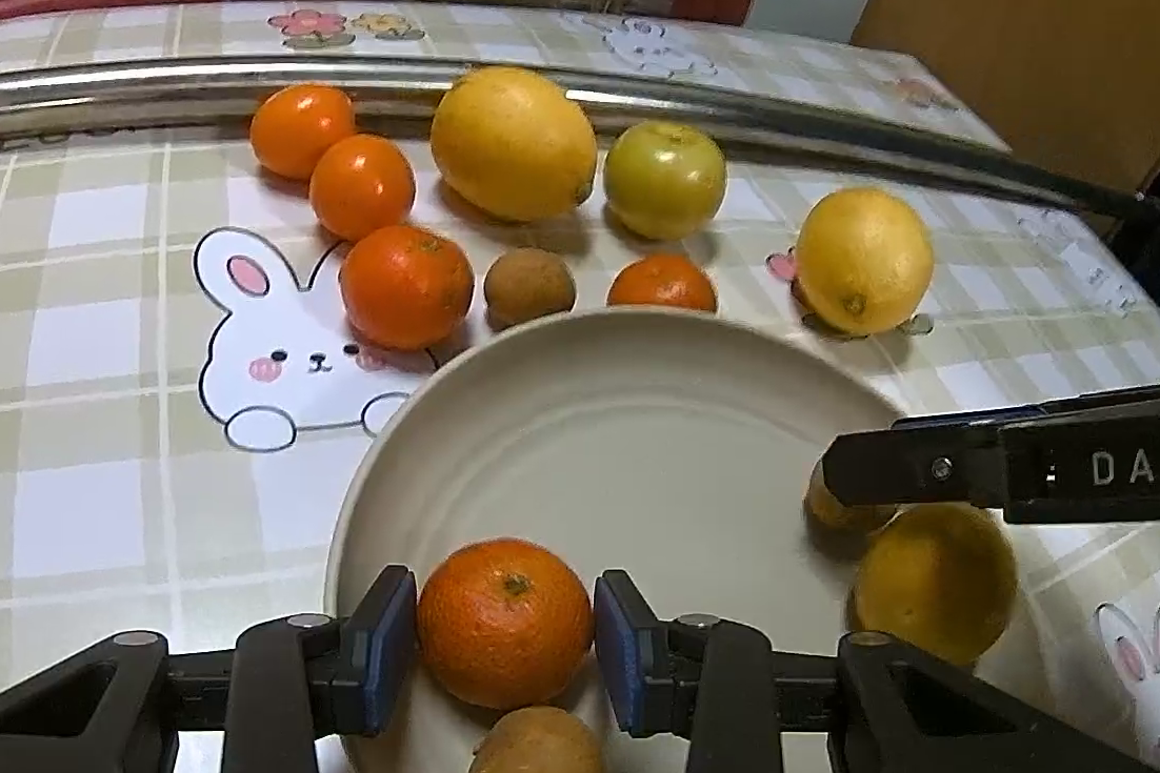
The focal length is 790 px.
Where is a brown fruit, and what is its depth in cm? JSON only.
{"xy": [530, 288], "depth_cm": 22.3}
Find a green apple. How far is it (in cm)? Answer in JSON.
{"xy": [664, 180], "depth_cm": 25.7}
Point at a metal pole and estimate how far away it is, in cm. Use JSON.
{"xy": [201, 83], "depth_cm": 25.9}
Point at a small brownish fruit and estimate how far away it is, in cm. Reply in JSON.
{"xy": [538, 756], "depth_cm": 12.2}
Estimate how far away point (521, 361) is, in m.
0.197
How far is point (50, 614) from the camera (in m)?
0.149
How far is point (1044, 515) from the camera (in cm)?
13.8
